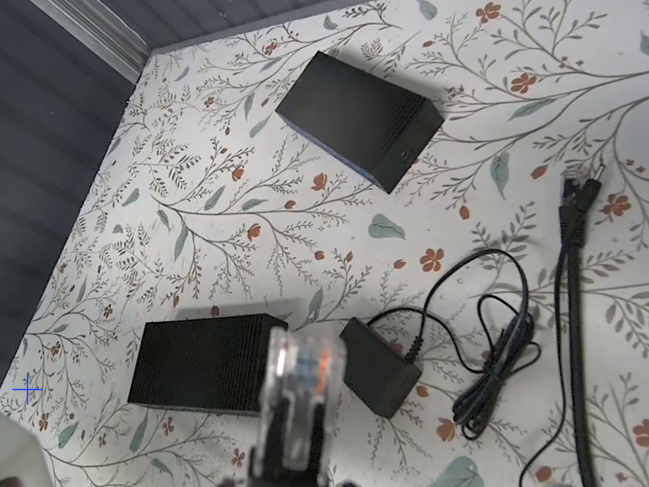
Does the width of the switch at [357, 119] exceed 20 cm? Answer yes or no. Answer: no
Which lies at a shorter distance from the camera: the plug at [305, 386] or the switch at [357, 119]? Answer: the plug
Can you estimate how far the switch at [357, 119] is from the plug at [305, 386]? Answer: 33.1 cm
